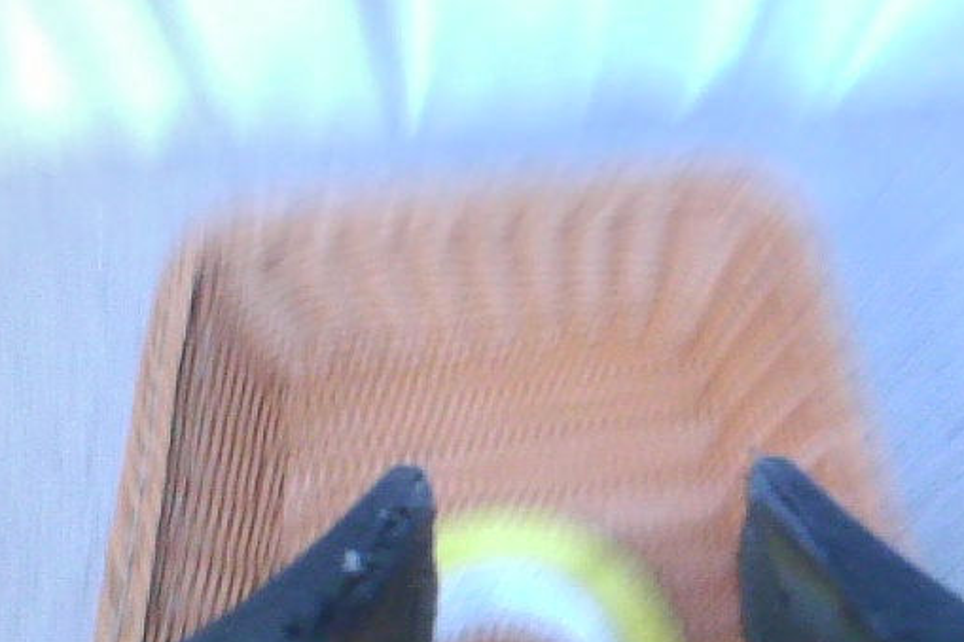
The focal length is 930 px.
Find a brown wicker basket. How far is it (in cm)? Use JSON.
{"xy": [580, 349], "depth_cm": 39.5}
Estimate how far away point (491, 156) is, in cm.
46.7
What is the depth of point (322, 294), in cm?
37.1
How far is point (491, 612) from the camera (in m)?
0.287
